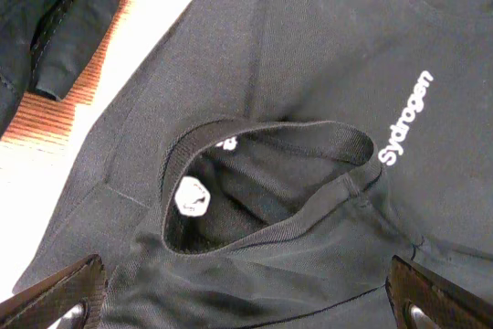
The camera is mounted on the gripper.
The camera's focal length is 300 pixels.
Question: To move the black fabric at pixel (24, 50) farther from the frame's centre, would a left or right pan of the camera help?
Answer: right

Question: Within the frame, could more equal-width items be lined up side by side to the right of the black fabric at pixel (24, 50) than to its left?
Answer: yes

